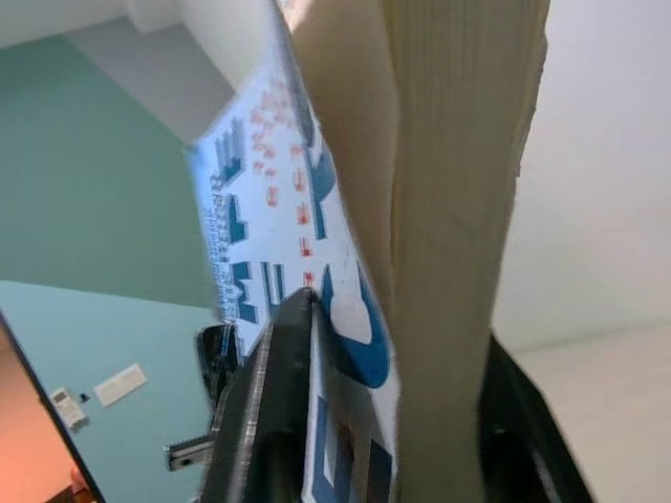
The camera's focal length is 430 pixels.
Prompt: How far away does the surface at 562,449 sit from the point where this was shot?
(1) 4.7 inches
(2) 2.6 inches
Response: (2) 2.6 inches

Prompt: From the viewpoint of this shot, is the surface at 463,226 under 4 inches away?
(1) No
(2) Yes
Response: (2) Yes

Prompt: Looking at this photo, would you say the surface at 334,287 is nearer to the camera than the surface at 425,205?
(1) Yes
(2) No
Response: (2) No

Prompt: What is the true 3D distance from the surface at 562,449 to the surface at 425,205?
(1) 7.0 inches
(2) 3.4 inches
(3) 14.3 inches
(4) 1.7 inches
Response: (4) 1.7 inches

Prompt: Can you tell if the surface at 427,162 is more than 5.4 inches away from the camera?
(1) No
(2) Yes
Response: (1) No

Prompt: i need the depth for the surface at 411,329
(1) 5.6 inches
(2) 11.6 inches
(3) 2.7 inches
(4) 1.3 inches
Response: (3) 2.7 inches

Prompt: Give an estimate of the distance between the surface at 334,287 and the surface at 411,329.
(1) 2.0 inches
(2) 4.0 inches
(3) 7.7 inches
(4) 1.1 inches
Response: (4) 1.1 inches

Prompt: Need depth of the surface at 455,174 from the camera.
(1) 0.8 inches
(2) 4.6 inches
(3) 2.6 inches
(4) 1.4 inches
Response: (3) 2.6 inches

